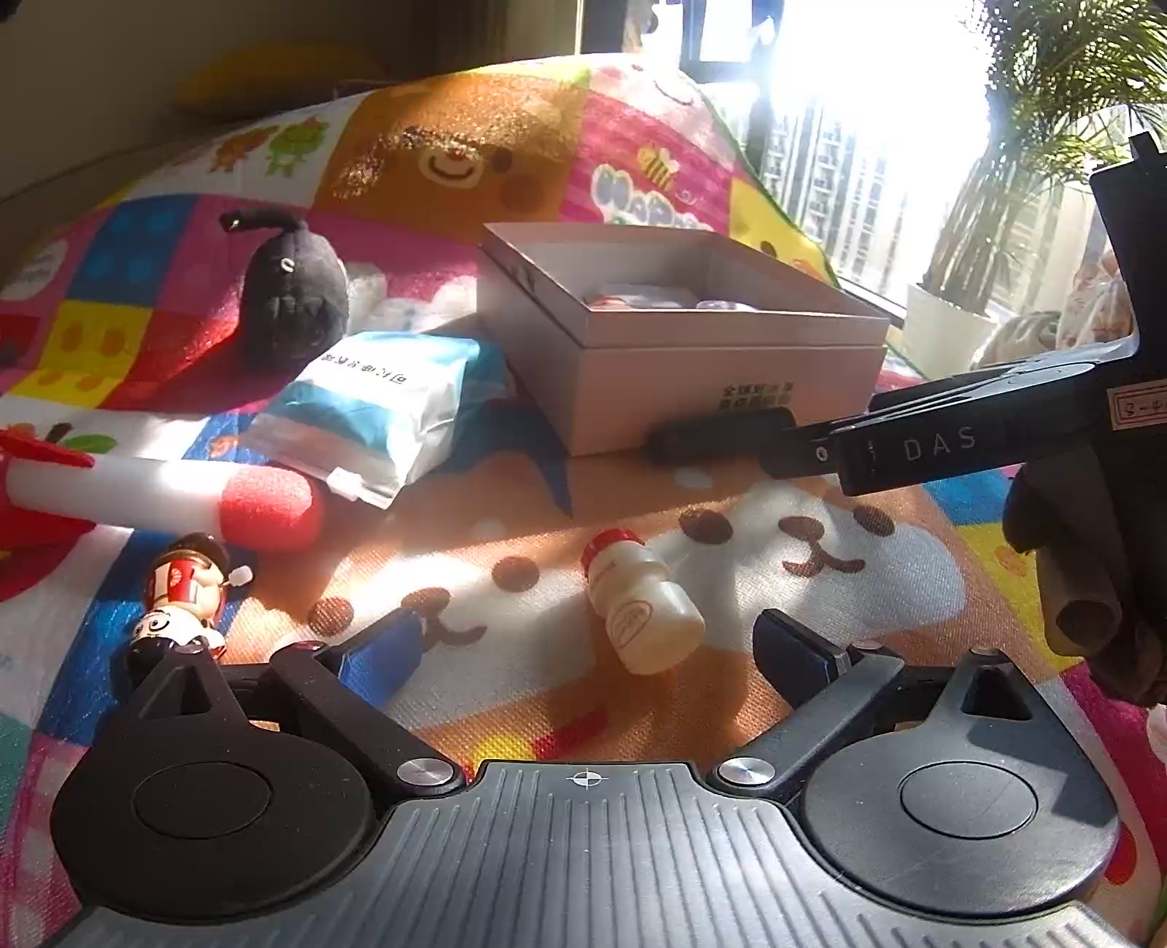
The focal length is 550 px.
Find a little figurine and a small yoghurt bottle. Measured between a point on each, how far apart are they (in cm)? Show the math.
Little figurine: at (179, 599), depth ≈ 12.7 cm
Small yoghurt bottle: at (642, 610), depth ≈ 14.9 cm
Offset in the image plane ≈ 13.6 cm
Depth offset = 14.9 − 12.7 = 2.2 cm
Straight-line distance = √(offset in the image plane² + depth offset²) = √(13.6² + 2.2²) = 13.8 cm
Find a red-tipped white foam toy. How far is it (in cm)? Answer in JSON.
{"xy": [161, 496], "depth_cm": 15.5}
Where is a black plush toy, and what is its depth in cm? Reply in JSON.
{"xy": [292, 300], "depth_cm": 26.5}
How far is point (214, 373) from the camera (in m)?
0.283
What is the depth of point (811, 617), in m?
0.183
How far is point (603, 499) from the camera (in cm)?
22.7
